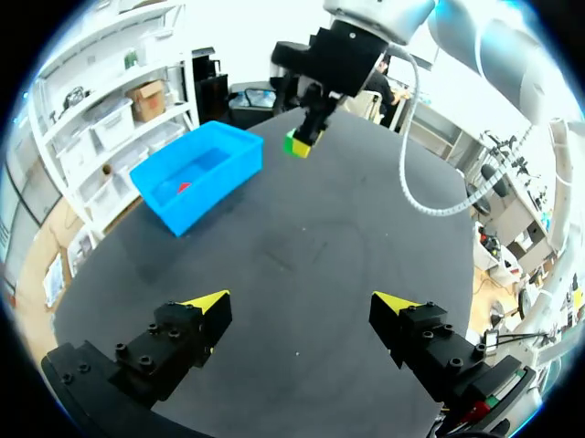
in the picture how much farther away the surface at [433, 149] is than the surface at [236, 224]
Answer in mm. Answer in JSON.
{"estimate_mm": 1872}
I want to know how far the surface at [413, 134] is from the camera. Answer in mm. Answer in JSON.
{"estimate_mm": 2179}
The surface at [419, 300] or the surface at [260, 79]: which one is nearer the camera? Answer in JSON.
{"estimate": "surface at [419, 300]"}
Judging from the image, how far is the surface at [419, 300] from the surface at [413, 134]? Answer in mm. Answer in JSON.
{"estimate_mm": 2756}
